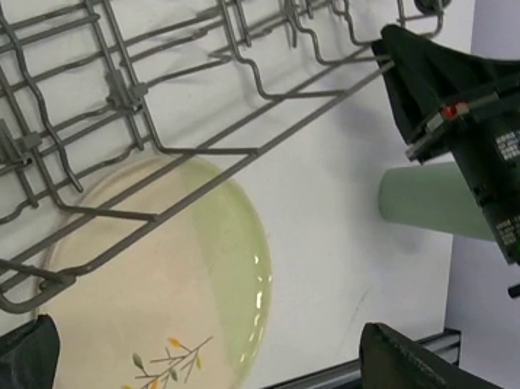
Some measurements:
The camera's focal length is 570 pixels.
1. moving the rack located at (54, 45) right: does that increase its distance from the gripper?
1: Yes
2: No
2
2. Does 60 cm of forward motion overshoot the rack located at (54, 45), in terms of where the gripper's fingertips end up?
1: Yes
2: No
1
